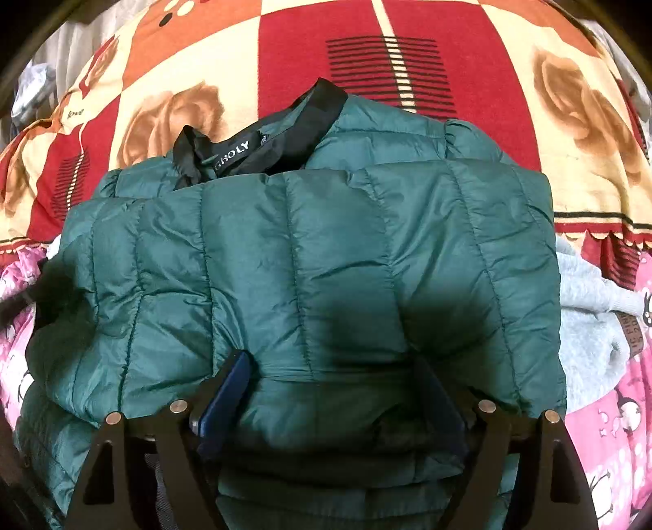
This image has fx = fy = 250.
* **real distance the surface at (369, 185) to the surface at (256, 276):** 68 mm.
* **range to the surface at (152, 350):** 96 mm.
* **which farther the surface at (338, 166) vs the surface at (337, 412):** The surface at (338, 166).
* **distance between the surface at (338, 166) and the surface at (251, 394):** 141 mm.
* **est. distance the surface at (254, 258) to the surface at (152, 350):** 68 mm.
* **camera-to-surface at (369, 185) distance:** 114 mm.
